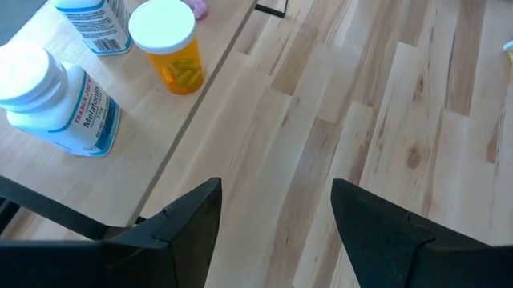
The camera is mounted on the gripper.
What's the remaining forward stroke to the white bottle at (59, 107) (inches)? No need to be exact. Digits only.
2

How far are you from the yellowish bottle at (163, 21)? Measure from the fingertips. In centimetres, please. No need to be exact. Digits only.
15

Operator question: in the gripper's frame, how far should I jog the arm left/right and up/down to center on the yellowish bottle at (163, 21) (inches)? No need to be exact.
left by 3 / up by 3

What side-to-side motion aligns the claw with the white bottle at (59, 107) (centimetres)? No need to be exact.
left by 13

